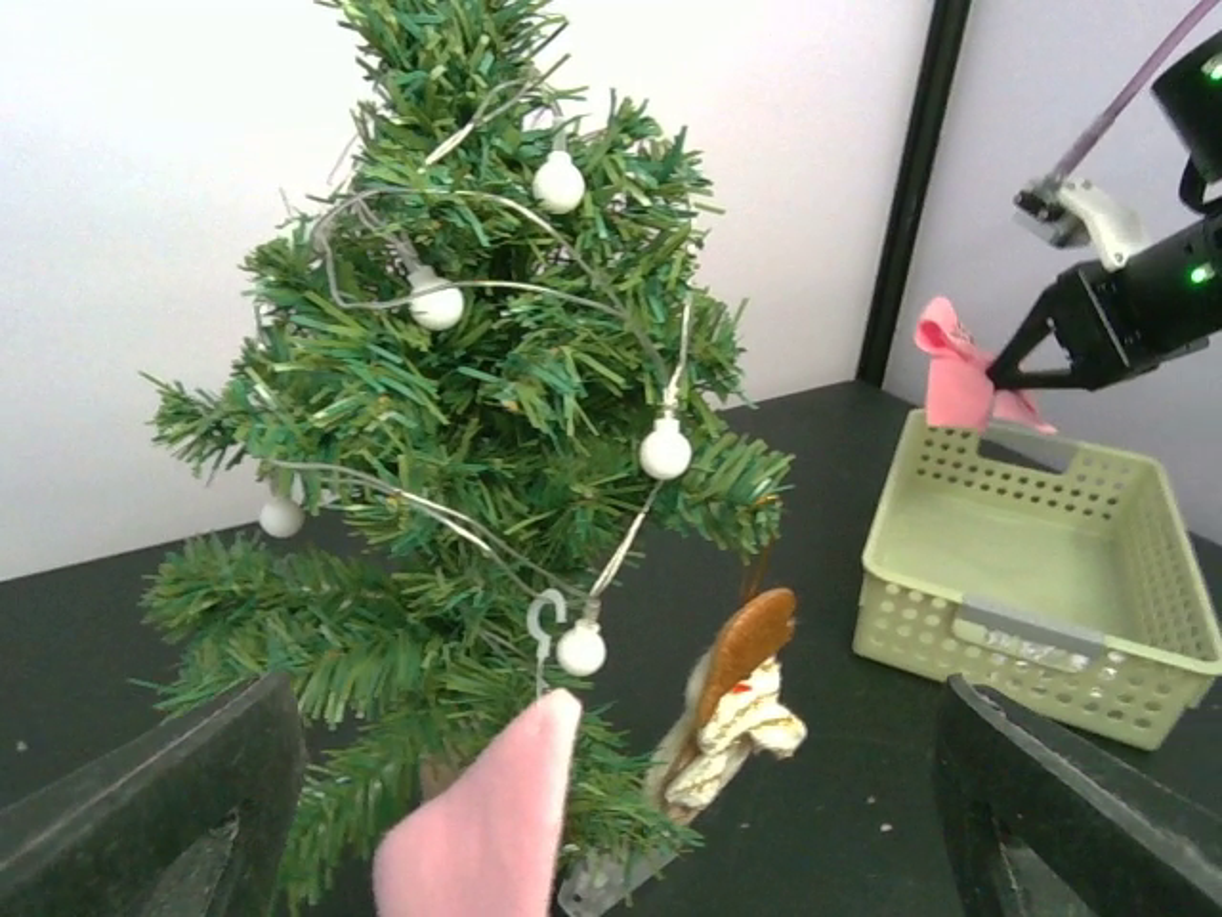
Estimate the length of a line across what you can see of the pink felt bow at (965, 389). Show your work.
True span: about 4.7 cm
Edge pixels: (929, 421), (985, 372)
Apparent span = sqrt((985 - 929)^2 + (421 - 372)^2) = 74 px
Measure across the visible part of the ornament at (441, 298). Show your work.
True span: about 1.4 cm
Edge pixels: (413, 298), (463, 298)
Apparent span = 463 - 413 = 50 px
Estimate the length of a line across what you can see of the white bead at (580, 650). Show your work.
True span: about 1.5 cm
Edge pixels: (572, 629), (589, 674)
Apparent span = sqrt((589 - 572)^2 + (674 - 629)^2) = 48 px
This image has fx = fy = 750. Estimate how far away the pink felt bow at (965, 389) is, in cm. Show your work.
Depth = focal length * true span / apparent span = 750 * 4.7 / 74 = 47.6 cm
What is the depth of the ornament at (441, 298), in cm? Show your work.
Depth = focal length * true span / apparent span = 750 * 1.4 / 50 = 21.0 cm
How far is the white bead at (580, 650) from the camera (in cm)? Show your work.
Depth = focal length * true span / apparent span = 750 * 1.5 / 48 = 23.4 cm
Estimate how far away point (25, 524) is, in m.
0.588
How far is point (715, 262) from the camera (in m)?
0.832
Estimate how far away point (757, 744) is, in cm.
29.9
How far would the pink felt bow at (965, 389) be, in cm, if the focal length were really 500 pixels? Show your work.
Depth = focal length * true span / apparent span = 500 * 4.7 / 74 = 31.8 cm
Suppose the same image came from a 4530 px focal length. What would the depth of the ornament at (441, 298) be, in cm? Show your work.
Depth = focal length * true span / apparent span = 4530 * 1.4 / 50 = 126.8 cm
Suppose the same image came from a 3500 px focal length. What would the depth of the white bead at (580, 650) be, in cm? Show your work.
Depth = focal length * true span / apparent span = 3500 * 1.5 / 48 = 109.4 cm
